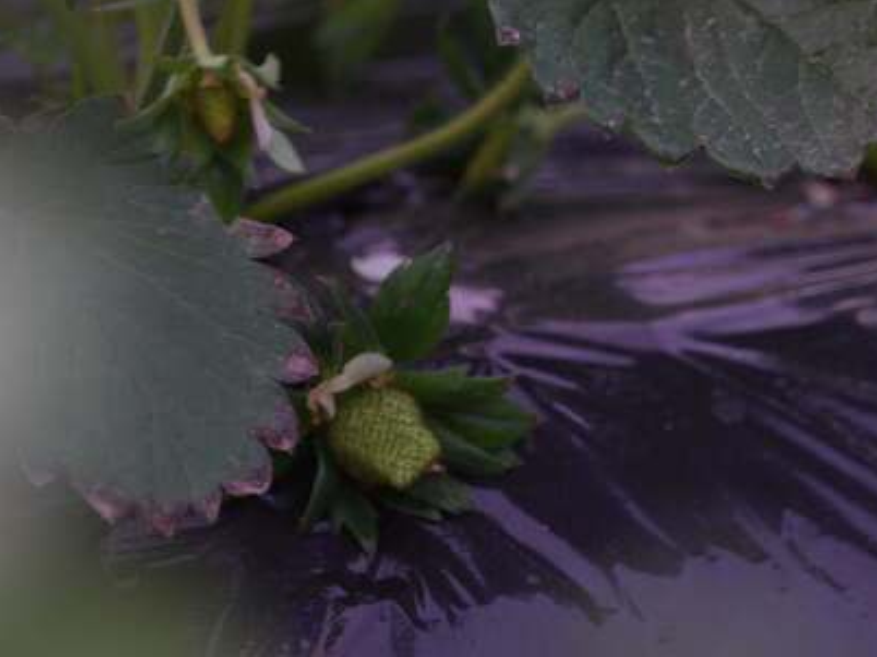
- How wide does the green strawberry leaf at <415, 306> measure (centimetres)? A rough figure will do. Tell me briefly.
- The green strawberry leaf at <415, 306> measures 1 centimeter across.
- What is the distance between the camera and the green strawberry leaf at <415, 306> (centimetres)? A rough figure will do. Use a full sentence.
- The range from the camera to the green strawberry leaf at <415, 306> is 33 centimeters.
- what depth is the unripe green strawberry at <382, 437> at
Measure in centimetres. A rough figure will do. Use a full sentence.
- The depth at the unripe green strawberry at <382, 437> is 31 centimeters.
